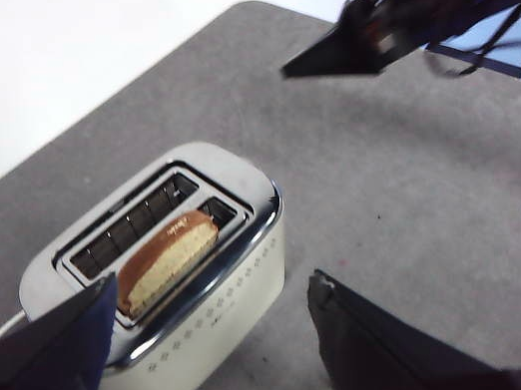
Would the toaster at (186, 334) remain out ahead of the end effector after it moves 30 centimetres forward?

no

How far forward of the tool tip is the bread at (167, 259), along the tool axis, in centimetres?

21.6 centimetres

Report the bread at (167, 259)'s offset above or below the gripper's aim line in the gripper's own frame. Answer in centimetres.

down 10.9 centimetres

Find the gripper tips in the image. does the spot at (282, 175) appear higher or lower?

higher

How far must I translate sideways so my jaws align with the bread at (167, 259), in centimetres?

left 3.9 centimetres

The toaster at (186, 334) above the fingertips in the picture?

no

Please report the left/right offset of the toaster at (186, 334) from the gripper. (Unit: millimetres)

left 25 millimetres

